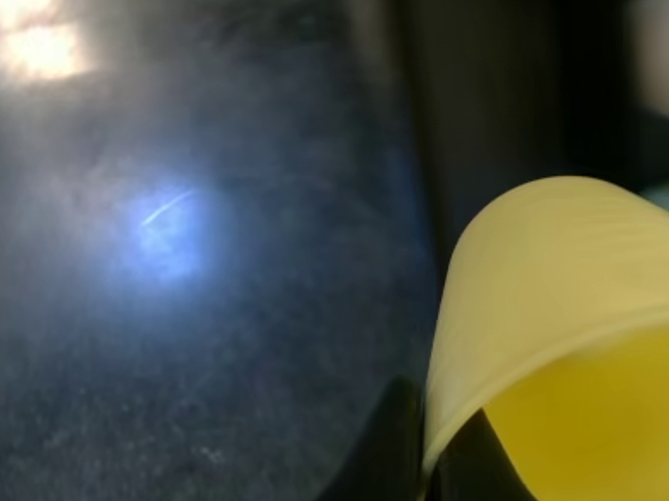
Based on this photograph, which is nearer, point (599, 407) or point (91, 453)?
point (599, 407)

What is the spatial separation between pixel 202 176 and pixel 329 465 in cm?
15.9

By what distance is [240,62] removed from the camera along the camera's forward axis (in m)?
0.228

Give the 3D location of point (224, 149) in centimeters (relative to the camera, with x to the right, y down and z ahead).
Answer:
(-4.5, -4.2, 23.8)

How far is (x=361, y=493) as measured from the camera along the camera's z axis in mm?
67

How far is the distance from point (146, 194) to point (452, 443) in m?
0.199

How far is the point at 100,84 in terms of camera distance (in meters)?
0.227

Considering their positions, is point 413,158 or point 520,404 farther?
point 413,158

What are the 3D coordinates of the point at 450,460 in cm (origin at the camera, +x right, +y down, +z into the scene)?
(1.5, 2.7, 6.9)

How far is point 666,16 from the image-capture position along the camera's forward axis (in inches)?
7.03

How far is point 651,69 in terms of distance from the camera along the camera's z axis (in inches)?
7.51

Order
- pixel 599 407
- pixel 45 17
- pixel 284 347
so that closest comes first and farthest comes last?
pixel 599 407 < pixel 45 17 < pixel 284 347

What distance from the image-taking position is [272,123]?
23.7cm

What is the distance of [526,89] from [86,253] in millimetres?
203

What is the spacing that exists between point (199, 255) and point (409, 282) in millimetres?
97

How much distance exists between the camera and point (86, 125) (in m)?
0.231

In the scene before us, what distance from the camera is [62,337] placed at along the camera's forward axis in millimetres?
257

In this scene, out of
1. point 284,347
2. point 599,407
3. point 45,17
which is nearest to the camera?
point 599,407

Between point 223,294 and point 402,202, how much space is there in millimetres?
91

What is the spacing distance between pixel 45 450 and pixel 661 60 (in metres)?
0.309

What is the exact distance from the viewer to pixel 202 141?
236 mm

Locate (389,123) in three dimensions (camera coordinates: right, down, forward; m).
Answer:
(0.025, -0.055, 0.241)

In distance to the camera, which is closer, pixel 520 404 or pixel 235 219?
pixel 520 404
